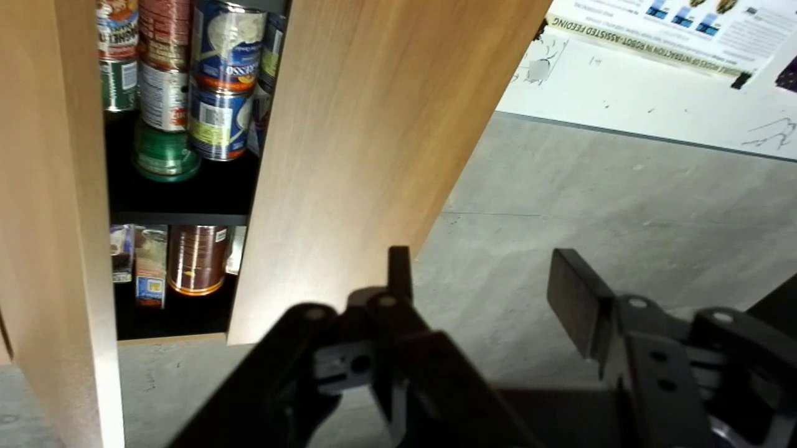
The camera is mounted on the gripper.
To fit around the white-labelled can at x=162, y=83, the fingers should spread 59 mm.
The green can at x=164, y=159 is at a depth of 624 mm.
The white-labelled can at x=162, y=83 appears at a camera distance of 574 mm.
